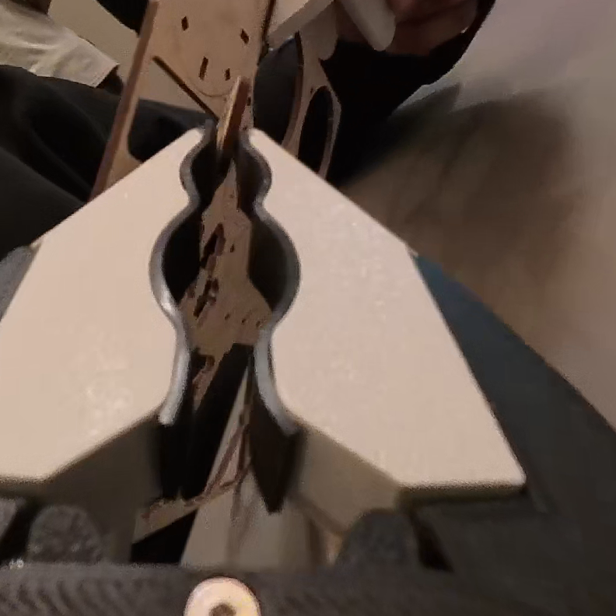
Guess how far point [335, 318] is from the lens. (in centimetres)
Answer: 8.6 cm.
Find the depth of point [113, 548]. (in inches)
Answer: 3.2 in.
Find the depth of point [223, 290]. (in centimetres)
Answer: 19.5 cm.
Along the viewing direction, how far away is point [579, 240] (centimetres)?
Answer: 23.6 cm.
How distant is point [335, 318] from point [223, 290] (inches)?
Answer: 4.5 in.
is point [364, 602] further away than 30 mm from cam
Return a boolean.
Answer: True
